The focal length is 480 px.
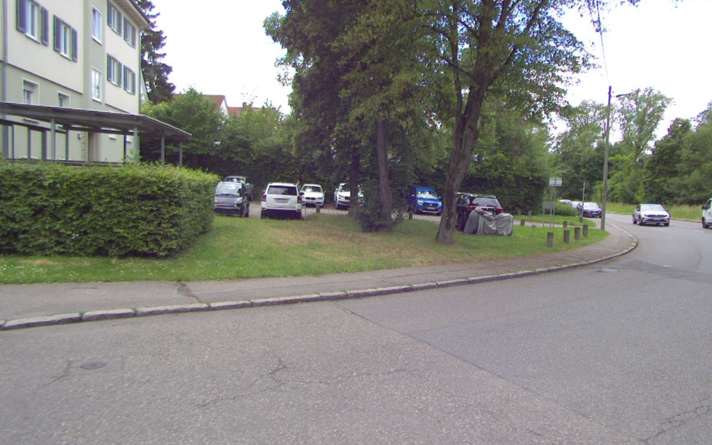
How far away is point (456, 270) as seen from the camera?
10.4 meters

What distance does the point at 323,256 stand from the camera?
1107 cm

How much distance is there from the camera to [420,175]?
36189 mm

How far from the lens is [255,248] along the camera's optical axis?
11.2 metres

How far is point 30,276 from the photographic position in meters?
7.19

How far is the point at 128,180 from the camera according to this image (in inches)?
352

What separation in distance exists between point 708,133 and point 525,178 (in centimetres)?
3017

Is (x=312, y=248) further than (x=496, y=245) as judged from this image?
No

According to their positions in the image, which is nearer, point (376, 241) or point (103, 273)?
point (103, 273)

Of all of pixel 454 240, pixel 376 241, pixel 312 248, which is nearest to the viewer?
pixel 312 248

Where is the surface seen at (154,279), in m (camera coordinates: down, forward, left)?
(0.88, 7.84, 3.27)

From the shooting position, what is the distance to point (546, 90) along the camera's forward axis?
13.3m

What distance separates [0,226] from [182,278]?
3.75 m

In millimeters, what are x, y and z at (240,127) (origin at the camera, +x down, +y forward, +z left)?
(-6676, 34698, 8406)

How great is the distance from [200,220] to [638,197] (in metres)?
66.4

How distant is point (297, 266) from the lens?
31.6ft

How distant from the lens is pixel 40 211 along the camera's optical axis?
28.9ft

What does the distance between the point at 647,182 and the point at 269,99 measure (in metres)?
47.2

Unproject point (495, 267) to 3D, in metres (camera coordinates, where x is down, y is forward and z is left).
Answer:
(0.97, 11.02, -3.17)

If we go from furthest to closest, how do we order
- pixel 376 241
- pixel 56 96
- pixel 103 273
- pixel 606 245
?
1. pixel 56 96
2. pixel 606 245
3. pixel 376 241
4. pixel 103 273

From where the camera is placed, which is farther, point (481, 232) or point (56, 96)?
point (56, 96)

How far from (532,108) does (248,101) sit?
24.7m

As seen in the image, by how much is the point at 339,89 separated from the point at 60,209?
812cm
